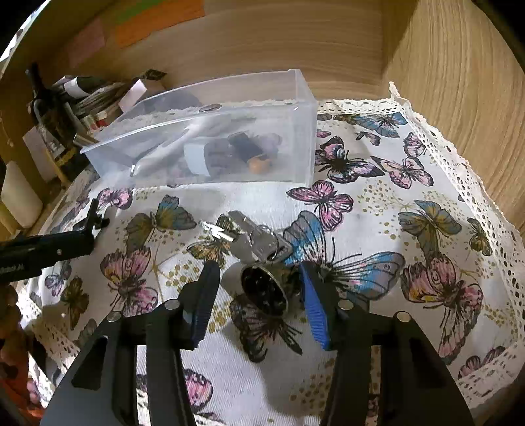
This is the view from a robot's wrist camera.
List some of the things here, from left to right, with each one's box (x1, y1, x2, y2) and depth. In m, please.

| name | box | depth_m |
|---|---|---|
| clear plastic box | [81, 69, 317, 187] | 0.138 |
| metal key | [199, 221, 258, 265] | 0.143 |
| metal key | [228, 211, 293, 264] | 0.138 |
| round metal cup | [241, 264, 289, 318] | 0.111 |

